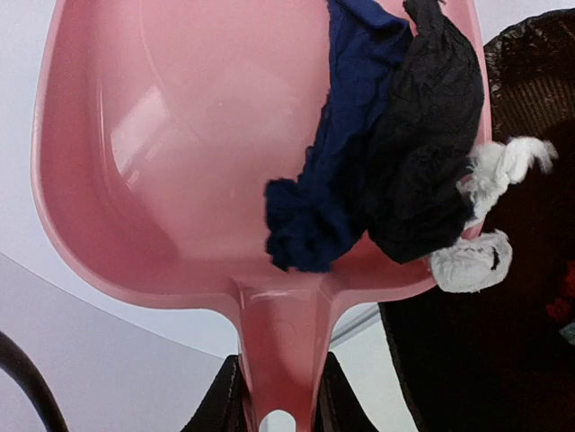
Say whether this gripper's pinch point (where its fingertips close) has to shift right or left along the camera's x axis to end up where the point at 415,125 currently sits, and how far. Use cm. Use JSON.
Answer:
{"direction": "right", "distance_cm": 4.3}

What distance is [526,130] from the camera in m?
0.191

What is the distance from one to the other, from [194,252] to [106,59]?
75mm

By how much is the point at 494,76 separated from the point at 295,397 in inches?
9.68

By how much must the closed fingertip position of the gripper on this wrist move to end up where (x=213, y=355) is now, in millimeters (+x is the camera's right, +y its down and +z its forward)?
(-152, 284, 556)

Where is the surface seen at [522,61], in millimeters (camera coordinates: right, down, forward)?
(189, -116, 165)

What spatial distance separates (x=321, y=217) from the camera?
0.099m

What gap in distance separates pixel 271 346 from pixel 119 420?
0.547 m

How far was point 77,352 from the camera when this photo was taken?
0.437 metres

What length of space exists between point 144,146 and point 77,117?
2.5cm

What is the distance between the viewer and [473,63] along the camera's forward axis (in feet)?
0.267

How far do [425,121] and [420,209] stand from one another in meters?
0.028

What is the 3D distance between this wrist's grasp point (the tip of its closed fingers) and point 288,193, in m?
0.059

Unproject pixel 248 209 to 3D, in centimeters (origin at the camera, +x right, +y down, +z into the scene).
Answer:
(-1.0, -0.1, 10.0)

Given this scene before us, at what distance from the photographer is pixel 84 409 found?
0.372m

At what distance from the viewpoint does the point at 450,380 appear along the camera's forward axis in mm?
125

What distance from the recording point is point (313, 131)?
100mm

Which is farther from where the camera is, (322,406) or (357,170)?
(357,170)

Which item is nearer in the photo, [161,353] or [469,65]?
[469,65]

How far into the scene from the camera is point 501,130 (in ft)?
0.650

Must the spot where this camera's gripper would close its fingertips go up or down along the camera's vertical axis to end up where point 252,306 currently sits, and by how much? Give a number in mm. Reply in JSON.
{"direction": "up", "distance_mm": 30}

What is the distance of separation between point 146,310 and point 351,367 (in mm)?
404

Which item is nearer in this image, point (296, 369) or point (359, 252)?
point (296, 369)

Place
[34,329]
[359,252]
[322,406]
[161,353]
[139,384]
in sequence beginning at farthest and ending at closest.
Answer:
[161,353]
[139,384]
[34,329]
[359,252]
[322,406]

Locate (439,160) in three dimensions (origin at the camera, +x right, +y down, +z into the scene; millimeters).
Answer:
(48, -15, 82)

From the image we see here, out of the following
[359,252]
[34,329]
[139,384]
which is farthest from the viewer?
[139,384]

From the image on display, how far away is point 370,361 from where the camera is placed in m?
0.475
